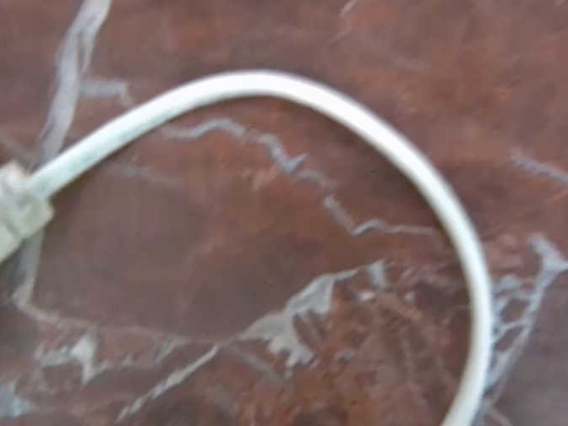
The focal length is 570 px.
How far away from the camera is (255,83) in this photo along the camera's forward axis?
10.8 cm

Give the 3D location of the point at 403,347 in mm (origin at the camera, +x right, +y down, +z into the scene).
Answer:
(22, 23, 104)

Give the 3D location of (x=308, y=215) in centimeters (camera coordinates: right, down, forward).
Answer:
(0.4, 0.1, 10.7)

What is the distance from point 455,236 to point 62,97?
3.14 inches

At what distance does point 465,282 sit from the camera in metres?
0.103

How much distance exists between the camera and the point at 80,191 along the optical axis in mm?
111

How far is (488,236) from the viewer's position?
0.104 meters

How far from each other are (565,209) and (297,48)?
56 mm

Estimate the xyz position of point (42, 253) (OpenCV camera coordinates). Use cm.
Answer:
(-4.8, 0.8, 11.1)

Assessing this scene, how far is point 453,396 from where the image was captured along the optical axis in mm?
102

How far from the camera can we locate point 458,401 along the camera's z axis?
3.90 inches

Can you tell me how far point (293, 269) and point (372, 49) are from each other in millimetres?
41

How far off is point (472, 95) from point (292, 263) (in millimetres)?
44

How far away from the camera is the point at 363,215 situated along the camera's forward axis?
0.106 meters

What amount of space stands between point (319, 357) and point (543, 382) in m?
0.039

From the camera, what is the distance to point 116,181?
111 mm

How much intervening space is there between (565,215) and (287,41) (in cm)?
5.9

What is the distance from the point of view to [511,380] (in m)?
0.102
